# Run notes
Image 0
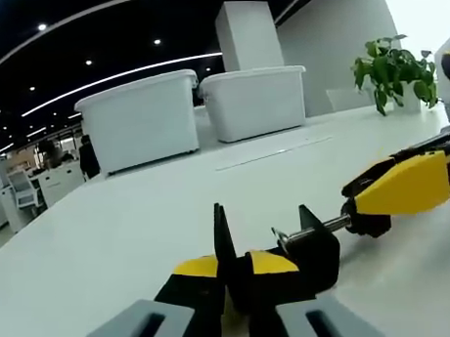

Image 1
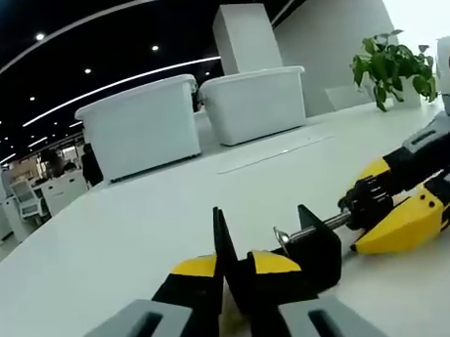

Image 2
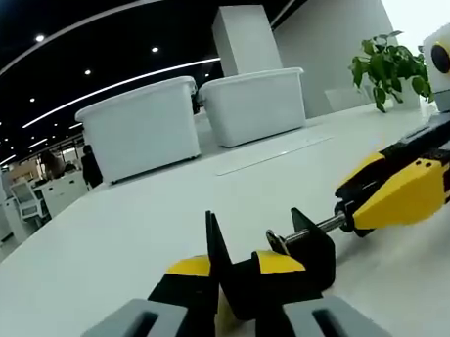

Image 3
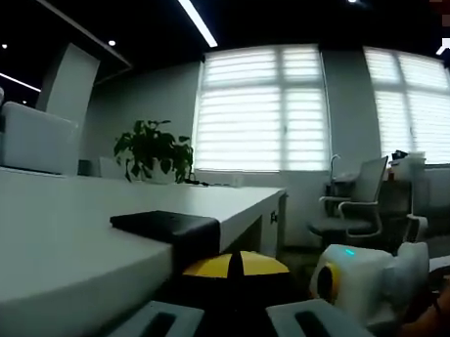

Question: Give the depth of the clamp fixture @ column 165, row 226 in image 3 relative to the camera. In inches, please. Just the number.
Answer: 3.9

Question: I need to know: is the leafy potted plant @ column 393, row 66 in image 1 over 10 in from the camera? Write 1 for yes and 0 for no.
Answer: 1

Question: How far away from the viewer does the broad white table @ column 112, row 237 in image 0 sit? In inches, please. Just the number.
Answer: 8.4

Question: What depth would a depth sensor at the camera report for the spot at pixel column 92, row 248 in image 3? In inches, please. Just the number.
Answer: 2.5

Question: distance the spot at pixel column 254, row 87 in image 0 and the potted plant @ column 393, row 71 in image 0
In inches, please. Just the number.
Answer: 21.7

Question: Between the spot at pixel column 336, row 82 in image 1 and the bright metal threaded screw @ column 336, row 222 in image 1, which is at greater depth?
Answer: spot at pixel column 336, row 82 in image 1

